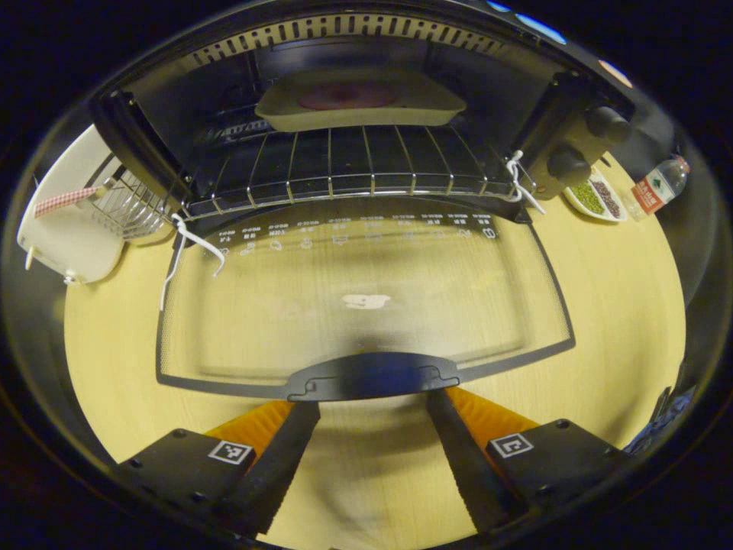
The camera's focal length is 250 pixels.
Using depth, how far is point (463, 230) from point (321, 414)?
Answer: Estimated: 19.9 cm.
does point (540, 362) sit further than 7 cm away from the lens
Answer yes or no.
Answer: yes
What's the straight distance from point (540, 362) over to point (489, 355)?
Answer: Close to 5.7 cm.
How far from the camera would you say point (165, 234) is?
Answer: Close to 18.6 cm.
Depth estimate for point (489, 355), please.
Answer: I'd estimate 15.9 cm.
